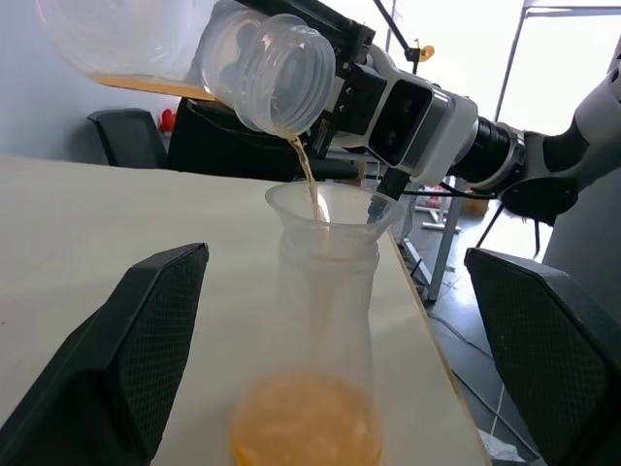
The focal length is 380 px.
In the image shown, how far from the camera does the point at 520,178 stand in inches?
12.26

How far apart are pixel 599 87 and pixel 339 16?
0.692 feet

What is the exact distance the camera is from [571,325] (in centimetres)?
6.3

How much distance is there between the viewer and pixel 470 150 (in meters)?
0.279

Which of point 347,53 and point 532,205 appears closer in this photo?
point 347,53

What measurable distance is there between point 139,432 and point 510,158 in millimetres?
312

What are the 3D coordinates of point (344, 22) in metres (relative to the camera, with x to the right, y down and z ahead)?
(0.016, -0.103, 0.185)

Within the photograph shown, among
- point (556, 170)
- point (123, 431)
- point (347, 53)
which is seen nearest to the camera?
point (123, 431)

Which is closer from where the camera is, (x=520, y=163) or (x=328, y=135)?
(x=328, y=135)

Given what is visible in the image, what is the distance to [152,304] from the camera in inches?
2.64

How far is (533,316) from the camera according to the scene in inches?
2.87

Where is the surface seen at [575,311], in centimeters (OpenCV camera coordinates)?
(4.5, 1.3, 6.4)

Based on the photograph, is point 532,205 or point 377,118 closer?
point 377,118

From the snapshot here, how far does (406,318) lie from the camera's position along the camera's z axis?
391 millimetres

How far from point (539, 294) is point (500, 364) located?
23 mm

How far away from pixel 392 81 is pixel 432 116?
0.102 feet

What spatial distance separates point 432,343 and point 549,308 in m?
0.314

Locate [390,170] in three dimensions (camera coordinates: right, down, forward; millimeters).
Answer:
(57, -46, 277)

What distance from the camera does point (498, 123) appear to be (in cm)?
29.6

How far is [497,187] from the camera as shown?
1.033 ft

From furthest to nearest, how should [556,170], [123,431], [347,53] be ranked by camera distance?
[556,170] > [347,53] > [123,431]

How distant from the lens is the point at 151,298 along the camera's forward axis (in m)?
0.067

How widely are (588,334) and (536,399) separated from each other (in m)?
0.019
